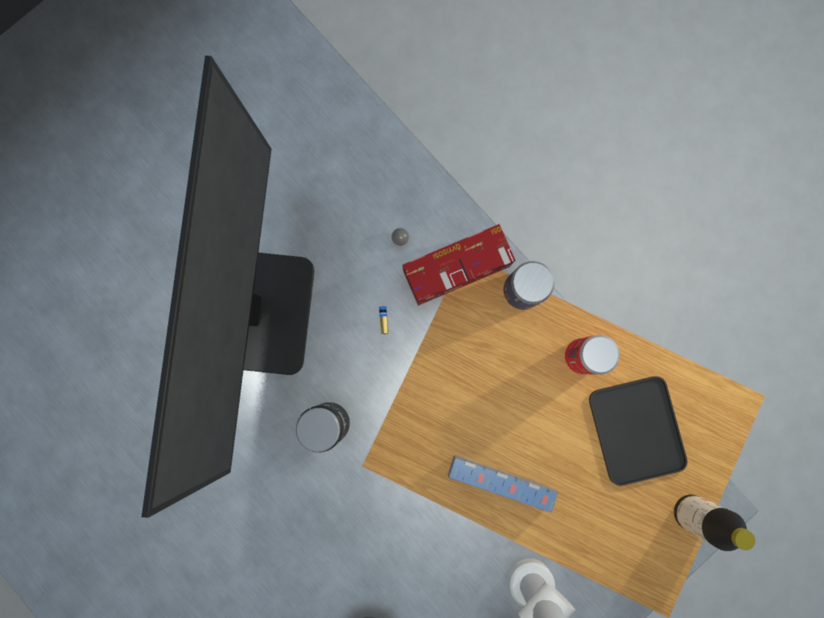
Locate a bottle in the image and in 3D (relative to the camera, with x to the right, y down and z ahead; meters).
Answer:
[713,523], at (0.477, 0.340, 1.056)

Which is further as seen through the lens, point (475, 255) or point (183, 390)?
point (475, 255)

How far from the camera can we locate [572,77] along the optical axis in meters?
2.049

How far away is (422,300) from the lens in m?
1.178

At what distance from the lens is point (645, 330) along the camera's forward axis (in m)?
1.976

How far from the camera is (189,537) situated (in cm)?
120.2

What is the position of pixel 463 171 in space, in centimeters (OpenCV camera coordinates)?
(15.8, -41.7, 202.4)

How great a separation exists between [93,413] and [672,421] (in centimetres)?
105.8

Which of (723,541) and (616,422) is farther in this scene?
(616,422)

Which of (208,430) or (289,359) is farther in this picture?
(289,359)

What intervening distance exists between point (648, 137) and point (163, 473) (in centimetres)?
175.3

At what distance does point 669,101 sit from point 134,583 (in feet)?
6.258

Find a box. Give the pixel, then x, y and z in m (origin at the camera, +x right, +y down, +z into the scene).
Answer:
[459,264], at (0.083, -0.078, 1.168)

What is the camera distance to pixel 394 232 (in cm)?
122.2

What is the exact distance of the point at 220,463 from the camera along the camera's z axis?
3.392ft

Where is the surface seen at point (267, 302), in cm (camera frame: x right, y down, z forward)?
(-26.7, -1.3, 123.1)

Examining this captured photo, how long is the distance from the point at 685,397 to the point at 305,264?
740 millimetres

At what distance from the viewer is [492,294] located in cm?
123.8

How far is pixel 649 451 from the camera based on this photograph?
1207 millimetres
